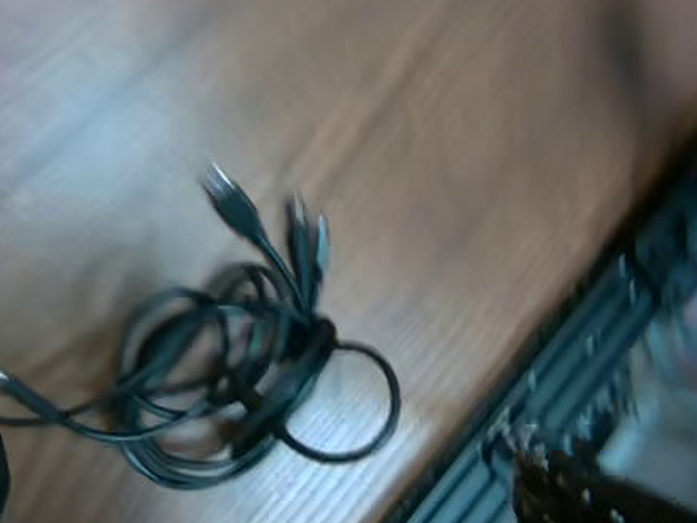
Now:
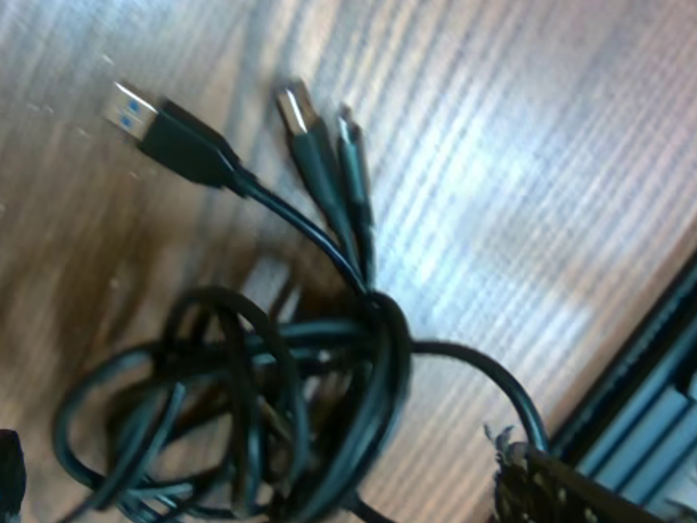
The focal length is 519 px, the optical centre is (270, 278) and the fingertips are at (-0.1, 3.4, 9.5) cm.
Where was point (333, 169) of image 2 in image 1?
[308, 246]
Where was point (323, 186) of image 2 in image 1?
[300, 252]
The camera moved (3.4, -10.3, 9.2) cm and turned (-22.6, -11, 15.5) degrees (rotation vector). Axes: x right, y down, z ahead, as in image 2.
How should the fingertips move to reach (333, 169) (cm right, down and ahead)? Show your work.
Match in image 1: (308, 246)
Lens distortion: small
Corrected for the turn = (308, 246) rotated by (22.6, 11, -15.5) degrees = (379, -6)
Shift in y = -6 − 169 = -175 px
Pixels from centre = -6 − 278 = -284 px
Depth = (focal length × move down − pixels from centre × move ahead) ÷ shift = (519 × (-10.3) − (-284) × 9.2) ÷ (-175) = (-5345.7 − (-2612.8)) ÷ (-175) = -2732.9 ÷ (-175) = 15.6 cm
Right of the camera = (x − centre x) × depth ÷ focal length = (333 − 270) × 15.6 ÷ 519 = 1.9 cm
Down from the camera = (y − centre y) × depth ÷ focal length = (169 − 278) × 15.6 ÷ 519 = -3.3 cm
From the fingertips = (right, down, depth) − fingertips = (1.9, -3.3, 15.6) − (-0.1, 3.4, 9.5) = (2.0, -6.7, 6.1) cm
Between the fingers? no
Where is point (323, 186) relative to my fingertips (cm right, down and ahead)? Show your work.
Match in image 1: (300, 252)
Lens distortion: small
Corrected for the turn = (300, 252) rotated by (22.6, 11, -15.5) degrees = (372, 5)
Shift in y = 5 − 186 = -181 px
Pixels from centre = 5 − 278 = -273 px
Depth = (focal length × move down − pixels from centre × move ahead) ÷ shift = (519 × (-10.3) − (-273) × 9.2) ÷ (-181) = (-5345.7 − (-2511.6)) ÷ (-181) = -2834.1 ÷ (-181) = 15.7 cm
Right of the camera = (x − centre x) × depth ÷ focal length = (323 − 270) × 15.7 ÷ 519 = 1.6 cm
Down from the camera = (y − centre y) × depth ÷ focal length = (186 − 278) × 15.7 ÷ 519 = -2.8 cm
From the fingertips = (right, down, depth) − fingertips = (1.6, -2.8, 15.7) − (-0.1, 3.4, 9.5) = (1.7, -6.2, 6.2) cm
Between the fingers? no
